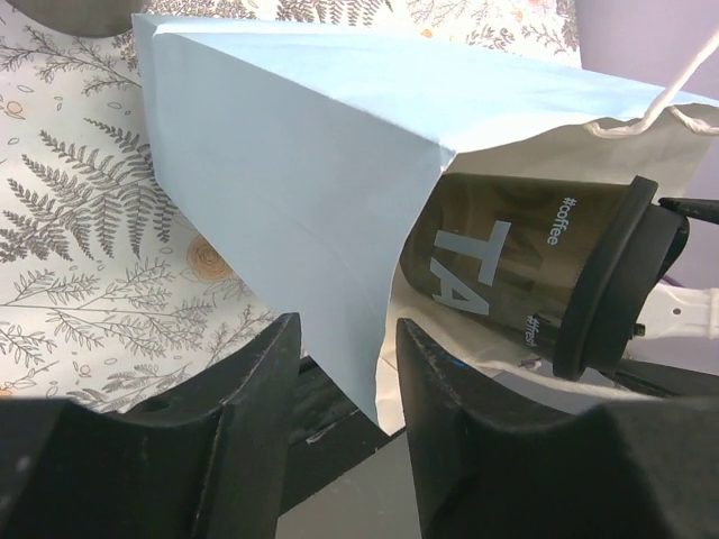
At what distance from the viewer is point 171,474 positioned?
0.051 metres

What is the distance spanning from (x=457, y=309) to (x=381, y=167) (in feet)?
0.365

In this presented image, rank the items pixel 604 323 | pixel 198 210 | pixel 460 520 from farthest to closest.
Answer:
1. pixel 198 210
2. pixel 604 323
3. pixel 460 520

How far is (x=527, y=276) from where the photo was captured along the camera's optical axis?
0.177 m

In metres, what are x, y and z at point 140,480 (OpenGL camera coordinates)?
(-0.022, -0.021, -0.045)

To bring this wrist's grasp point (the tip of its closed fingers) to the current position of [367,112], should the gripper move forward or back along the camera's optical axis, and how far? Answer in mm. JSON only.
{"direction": "back", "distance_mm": 30}

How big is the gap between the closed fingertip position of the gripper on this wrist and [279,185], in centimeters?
6.0

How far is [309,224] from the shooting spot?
15.5cm

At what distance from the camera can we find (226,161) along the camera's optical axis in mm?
201

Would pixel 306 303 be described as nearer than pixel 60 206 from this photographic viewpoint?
Yes

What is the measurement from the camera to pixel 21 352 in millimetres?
287

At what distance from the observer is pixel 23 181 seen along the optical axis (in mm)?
284

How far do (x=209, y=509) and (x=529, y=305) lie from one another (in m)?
0.149

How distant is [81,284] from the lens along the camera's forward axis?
0.305 m

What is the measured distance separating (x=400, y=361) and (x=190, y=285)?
0.860ft

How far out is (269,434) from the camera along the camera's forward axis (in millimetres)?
95

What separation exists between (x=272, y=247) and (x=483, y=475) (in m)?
0.142

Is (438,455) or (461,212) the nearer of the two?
(438,455)

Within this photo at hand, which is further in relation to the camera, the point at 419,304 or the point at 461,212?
the point at 419,304

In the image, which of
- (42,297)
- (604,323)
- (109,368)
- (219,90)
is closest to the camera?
(604,323)

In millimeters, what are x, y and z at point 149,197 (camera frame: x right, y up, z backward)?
(-151, 57, -329)

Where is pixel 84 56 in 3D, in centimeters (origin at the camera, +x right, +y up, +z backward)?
(-18.3, 15.0, -30.0)

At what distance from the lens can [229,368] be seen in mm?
95

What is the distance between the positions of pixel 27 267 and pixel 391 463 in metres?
0.387

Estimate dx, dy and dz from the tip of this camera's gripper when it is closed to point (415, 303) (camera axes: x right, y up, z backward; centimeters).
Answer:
(3.5, 0.2, -7.9)

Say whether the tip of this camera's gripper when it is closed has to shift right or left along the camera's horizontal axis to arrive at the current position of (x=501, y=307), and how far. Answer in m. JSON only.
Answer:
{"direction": "right", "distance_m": 0.066}

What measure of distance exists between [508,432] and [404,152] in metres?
0.081
